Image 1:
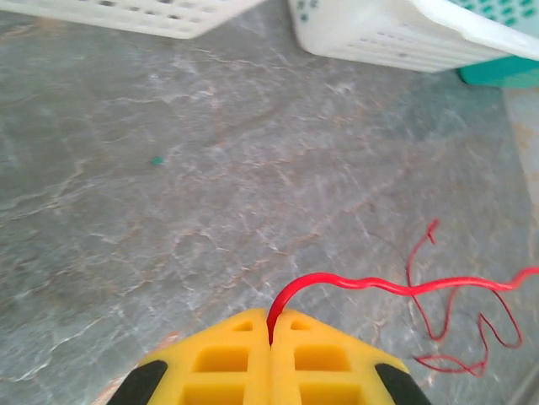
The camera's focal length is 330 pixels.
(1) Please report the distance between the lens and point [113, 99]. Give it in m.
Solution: Depth: 0.169m.
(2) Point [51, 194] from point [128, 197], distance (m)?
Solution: Close to 0.033m.
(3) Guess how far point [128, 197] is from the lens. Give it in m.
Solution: Maybe 0.166m.
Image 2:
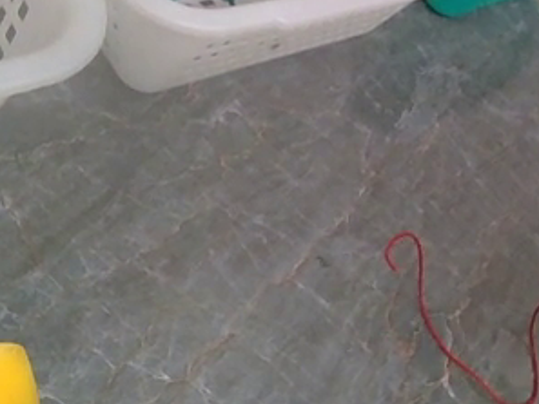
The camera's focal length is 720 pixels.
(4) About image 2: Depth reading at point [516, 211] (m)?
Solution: 0.465m.
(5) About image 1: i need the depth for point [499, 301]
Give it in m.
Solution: It's about 0.369m away.
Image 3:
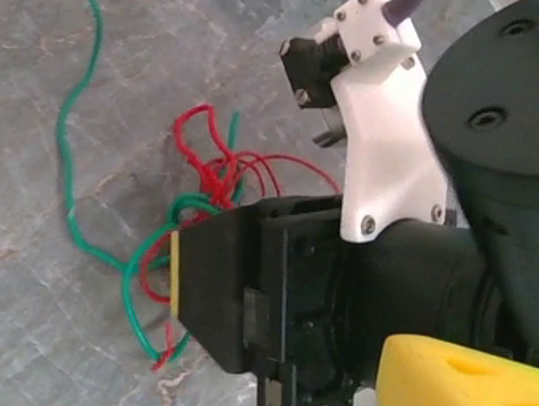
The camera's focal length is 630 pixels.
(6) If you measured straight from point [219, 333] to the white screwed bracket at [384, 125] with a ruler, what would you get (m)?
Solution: Around 0.089m.
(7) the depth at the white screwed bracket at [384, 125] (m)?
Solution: Somewhere near 0.204m.
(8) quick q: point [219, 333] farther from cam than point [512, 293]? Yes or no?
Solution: yes
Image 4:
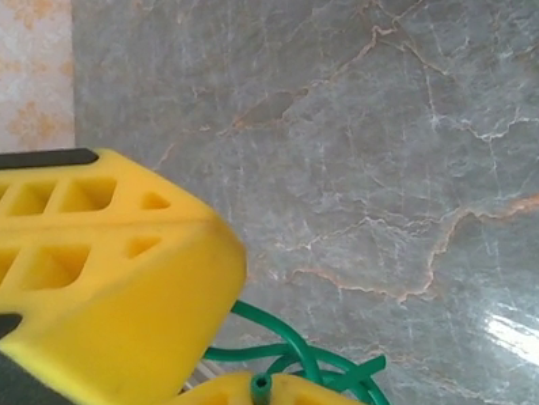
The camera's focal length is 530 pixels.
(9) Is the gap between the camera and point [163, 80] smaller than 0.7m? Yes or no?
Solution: yes
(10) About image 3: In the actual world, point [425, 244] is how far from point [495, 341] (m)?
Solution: They're about 0.036m apart.
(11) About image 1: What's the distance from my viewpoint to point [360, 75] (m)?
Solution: Maybe 0.292m.
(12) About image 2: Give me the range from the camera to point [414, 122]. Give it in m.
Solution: 0.470m.
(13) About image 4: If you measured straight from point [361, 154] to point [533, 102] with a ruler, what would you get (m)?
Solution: roughly 0.087m
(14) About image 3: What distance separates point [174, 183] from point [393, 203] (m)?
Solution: My estimate is 0.127m.
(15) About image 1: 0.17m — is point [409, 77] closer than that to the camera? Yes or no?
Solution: no
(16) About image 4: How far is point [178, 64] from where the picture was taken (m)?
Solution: Somewhere near 0.402m.
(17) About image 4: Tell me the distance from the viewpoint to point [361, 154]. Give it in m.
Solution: Approximately 0.266m.
